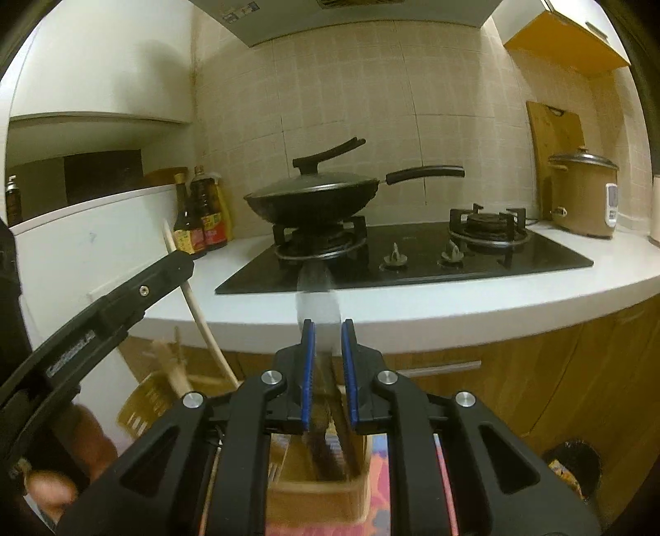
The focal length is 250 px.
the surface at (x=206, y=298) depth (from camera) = 405 mm
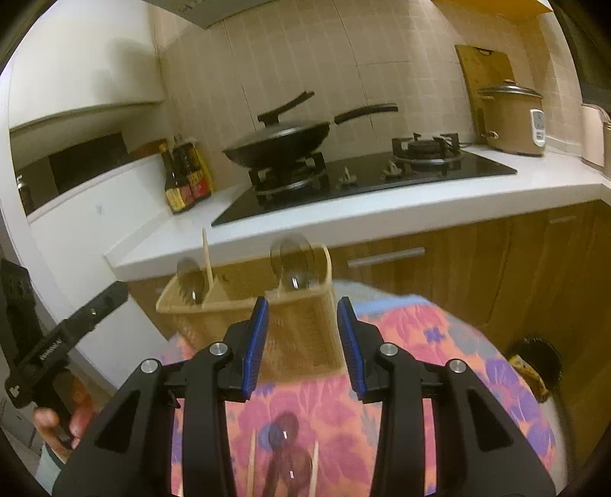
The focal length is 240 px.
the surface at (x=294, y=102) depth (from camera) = 535 mm
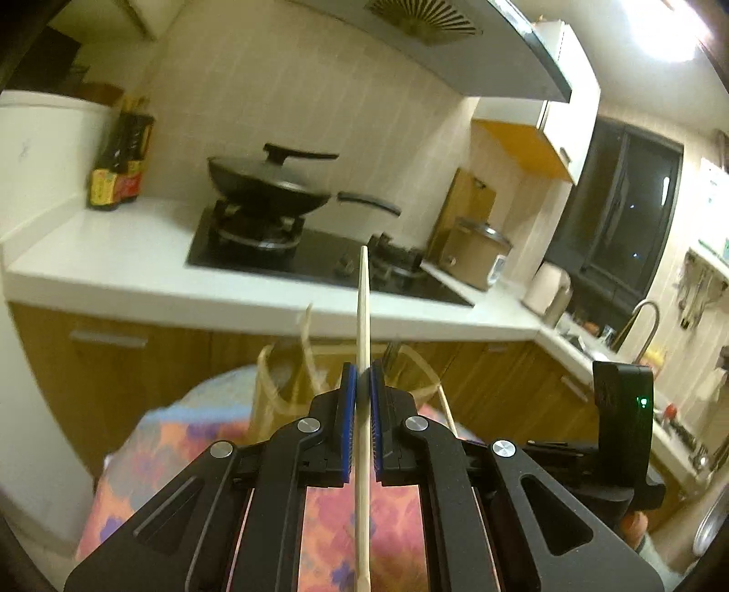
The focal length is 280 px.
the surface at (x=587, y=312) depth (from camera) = 1229 mm
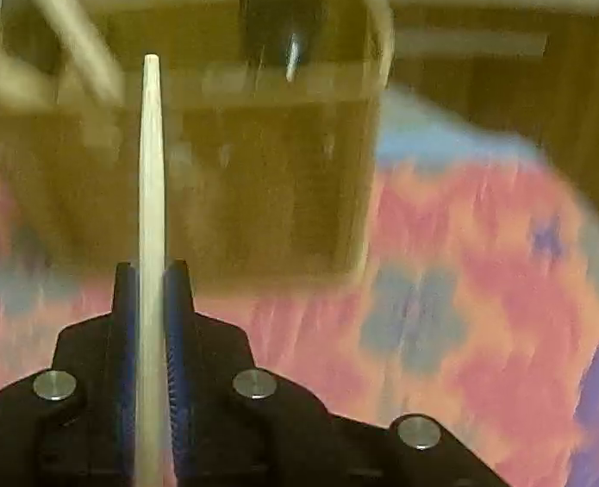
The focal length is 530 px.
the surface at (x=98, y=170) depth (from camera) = 213 mm
